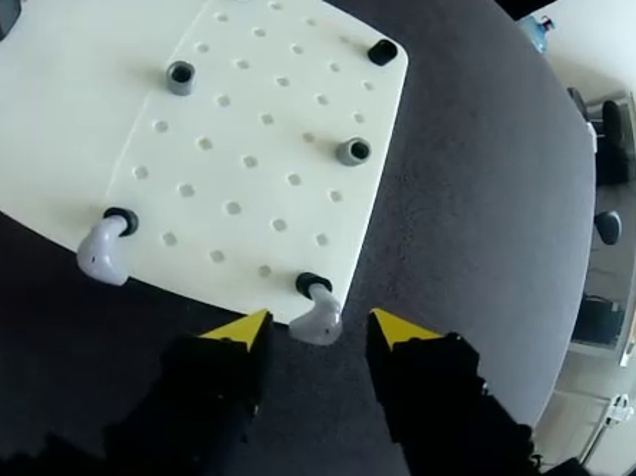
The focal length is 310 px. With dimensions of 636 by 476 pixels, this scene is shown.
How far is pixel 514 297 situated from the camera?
20.7 cm

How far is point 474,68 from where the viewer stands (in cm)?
18.2

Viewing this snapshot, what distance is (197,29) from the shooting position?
0.104m

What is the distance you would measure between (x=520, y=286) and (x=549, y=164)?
0.425 ft

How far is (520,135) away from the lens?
20.6cm

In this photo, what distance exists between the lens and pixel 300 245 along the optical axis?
129 millimetres

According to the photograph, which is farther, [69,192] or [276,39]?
[276,39]

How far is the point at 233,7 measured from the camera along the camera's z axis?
0.357 ft

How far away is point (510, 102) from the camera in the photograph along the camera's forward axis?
20.1 cm

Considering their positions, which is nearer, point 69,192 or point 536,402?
point 69,192

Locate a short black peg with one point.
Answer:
[312,284]

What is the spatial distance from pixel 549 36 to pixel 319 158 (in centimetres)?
210.0

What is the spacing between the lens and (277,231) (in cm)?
12.5

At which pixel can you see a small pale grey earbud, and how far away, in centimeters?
(315, 323), 9.6 centimeters

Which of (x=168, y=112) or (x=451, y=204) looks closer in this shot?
(x=168, y=112)

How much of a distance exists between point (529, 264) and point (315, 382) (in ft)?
0.658

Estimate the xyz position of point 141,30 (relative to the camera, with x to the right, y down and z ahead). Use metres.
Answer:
(-0.081, -0.089, 0.094)

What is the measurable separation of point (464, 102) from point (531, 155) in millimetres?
101

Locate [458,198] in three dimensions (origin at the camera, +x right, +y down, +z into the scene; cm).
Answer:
(8.8, -2.3, 17.4)
